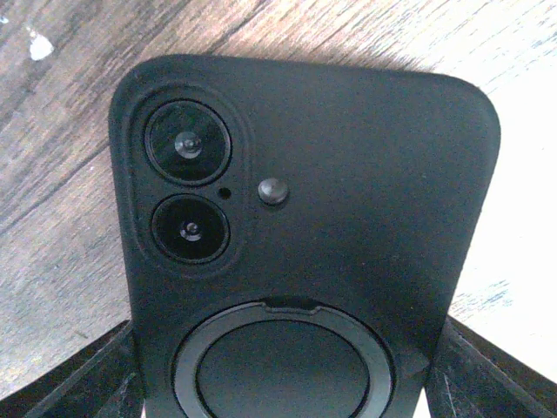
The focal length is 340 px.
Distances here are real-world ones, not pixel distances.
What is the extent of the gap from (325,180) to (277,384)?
53 millimetres

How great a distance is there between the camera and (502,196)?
0.080 m

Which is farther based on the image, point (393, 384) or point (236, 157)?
point (393, 384)

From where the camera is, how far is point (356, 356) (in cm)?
8.1

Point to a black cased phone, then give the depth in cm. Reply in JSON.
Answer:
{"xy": [348, 174], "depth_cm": 6.5}

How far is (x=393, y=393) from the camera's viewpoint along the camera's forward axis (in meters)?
0.086

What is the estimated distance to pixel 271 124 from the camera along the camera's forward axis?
6.2 centimetres

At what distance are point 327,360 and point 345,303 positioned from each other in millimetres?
17

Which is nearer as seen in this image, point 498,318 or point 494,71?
point 494,71

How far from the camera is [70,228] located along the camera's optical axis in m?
0.085

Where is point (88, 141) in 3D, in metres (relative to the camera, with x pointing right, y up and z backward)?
(-0.044, 0.016, -0.076)

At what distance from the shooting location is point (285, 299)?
2.97 inches

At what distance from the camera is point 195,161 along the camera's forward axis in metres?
0.064

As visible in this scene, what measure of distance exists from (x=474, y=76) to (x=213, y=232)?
0.063 metres

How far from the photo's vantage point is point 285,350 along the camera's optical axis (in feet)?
0.264

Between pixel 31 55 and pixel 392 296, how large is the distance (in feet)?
0.300

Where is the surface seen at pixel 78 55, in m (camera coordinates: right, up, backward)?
(-0.042, 0.032, -0.069)
